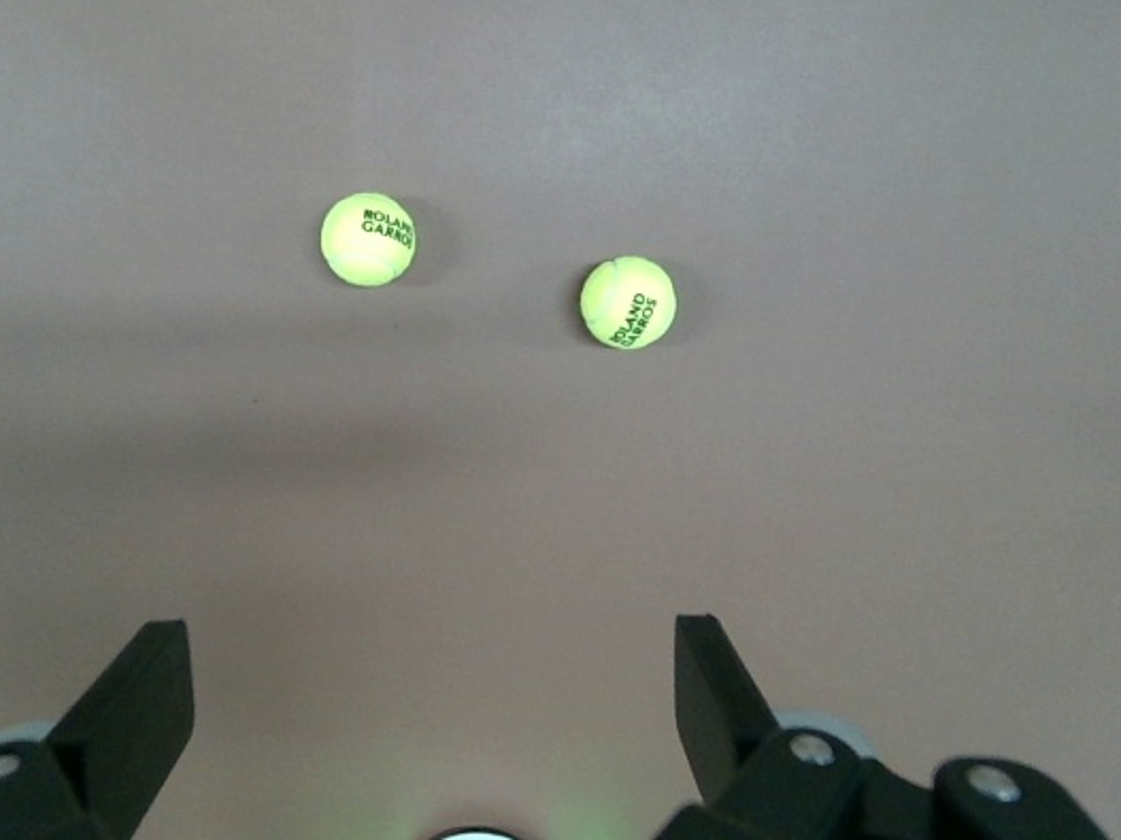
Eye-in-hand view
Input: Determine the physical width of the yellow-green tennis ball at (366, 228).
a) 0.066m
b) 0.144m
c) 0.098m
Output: a
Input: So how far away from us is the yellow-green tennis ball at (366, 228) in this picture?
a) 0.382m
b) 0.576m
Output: b
